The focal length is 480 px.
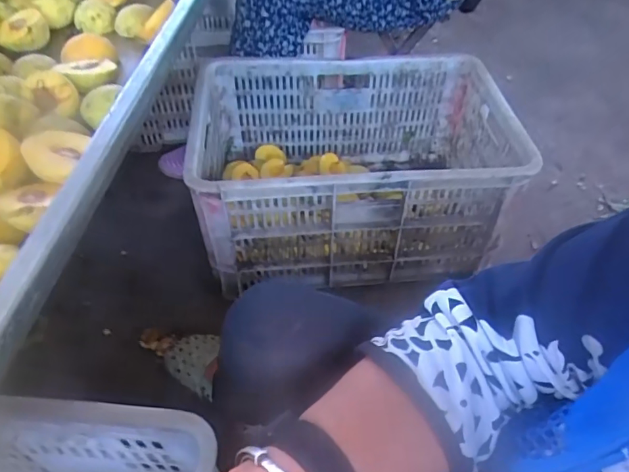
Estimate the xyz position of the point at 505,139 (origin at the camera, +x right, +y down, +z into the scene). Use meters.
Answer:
(0.313, -0.157, 0.764)

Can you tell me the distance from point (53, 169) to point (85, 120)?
0.335 ft

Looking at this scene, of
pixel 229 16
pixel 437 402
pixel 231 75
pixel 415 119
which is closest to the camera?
pixel 437 402

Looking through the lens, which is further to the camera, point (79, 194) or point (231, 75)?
point (231, 75)

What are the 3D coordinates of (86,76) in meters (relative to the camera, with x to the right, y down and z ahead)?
(-0.254, -0.178, 0.549)

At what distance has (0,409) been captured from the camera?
1.478 feet

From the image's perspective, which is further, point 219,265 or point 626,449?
point 219,265

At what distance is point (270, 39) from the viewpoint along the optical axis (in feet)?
2.761

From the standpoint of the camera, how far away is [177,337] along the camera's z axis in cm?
78.3

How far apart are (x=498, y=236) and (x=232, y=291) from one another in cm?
46.3

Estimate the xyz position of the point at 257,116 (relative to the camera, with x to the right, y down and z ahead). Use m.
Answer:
(-0.110, -0.231, 0.932)

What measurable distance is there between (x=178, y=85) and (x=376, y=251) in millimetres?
554

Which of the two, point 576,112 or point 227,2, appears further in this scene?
point 576,112

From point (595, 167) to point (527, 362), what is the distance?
101.8cm

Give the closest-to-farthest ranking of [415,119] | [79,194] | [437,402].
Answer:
[437,402] < [79,194] < [415,119]

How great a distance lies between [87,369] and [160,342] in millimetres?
111

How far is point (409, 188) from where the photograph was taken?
2.245ft

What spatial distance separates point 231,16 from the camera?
1173 millimetres

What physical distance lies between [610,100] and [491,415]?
137.1 centimetres

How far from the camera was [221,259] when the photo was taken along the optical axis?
779 millimetres

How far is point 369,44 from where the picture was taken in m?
0.971

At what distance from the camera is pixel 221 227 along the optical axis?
73.1 centimetres

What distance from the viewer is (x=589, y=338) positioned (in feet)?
0.761
